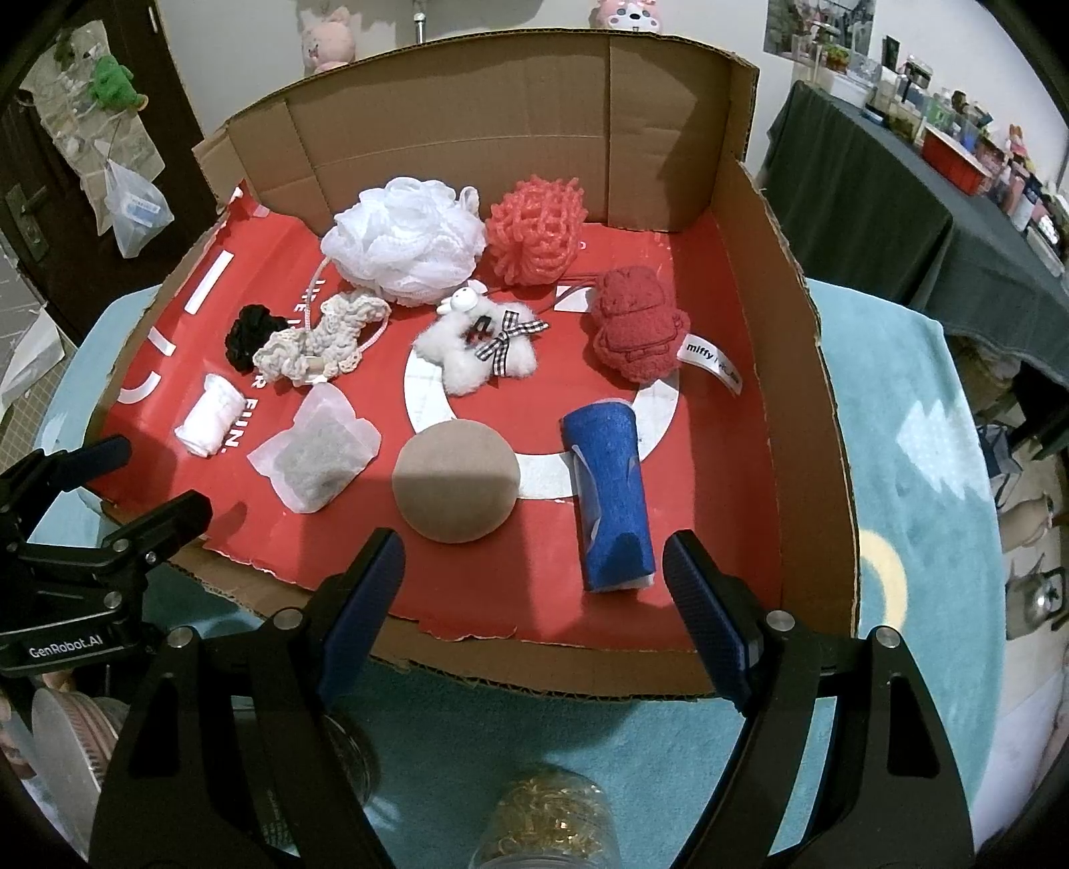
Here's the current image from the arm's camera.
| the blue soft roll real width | 1.0 in |
